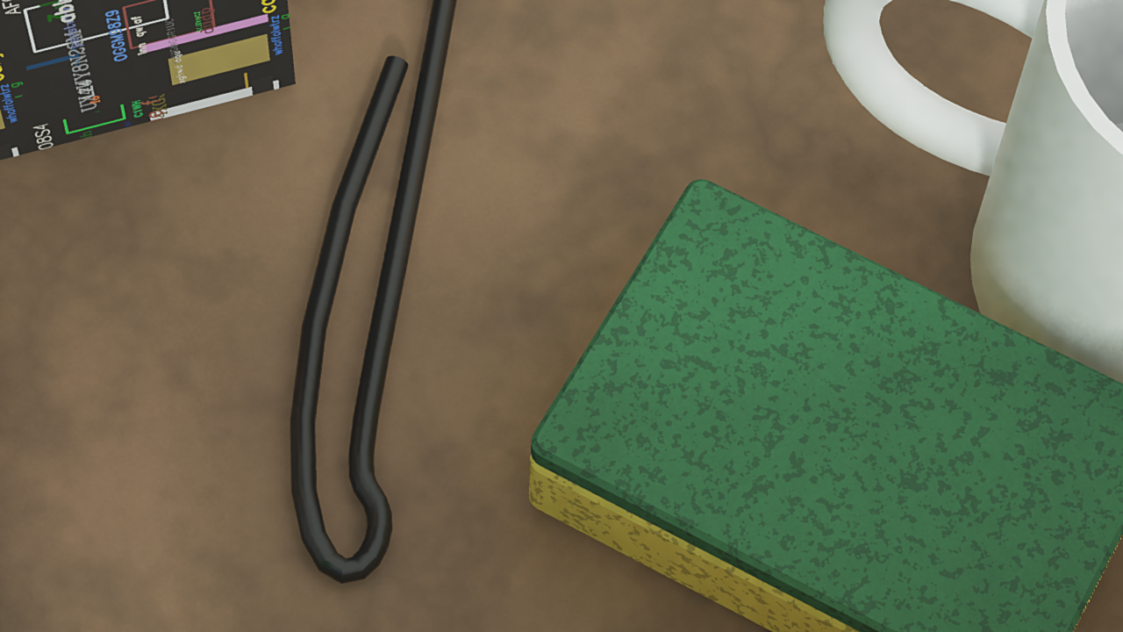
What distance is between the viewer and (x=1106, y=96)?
0.557m

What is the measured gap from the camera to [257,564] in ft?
1.724

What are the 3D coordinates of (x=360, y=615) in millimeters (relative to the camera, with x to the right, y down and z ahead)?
(-35, 52, 522)

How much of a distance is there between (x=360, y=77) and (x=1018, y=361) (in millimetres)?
139

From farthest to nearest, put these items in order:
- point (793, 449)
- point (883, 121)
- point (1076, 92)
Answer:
point (883, 121)
point (793, 449)
point (1076, 92)

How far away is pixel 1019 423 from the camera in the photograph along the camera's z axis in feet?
1.685

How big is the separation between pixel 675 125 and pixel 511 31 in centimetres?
3.7

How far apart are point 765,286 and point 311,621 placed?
9.8cm

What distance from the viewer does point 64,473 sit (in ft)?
1.746

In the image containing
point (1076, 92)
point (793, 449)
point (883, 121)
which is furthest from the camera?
point (883, 121)

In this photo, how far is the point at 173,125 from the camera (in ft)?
1.856

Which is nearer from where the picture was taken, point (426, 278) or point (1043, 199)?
point (1043, 199)

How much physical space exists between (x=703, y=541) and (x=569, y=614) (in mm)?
33

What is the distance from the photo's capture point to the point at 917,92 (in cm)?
54.1

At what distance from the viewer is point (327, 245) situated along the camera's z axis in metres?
0.550

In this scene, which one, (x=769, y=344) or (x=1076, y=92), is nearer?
(x=1076, y=92)

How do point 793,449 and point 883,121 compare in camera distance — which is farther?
point 883,121

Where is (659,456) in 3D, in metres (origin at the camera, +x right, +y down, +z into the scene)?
(0.017, 0.024, 0.509)

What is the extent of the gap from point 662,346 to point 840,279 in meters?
0.034

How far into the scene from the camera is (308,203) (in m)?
0.559

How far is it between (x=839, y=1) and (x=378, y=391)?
10.7 cm

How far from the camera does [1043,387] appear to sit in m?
0.517

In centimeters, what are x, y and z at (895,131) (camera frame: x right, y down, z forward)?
(6.0, -3.3, 54.5)
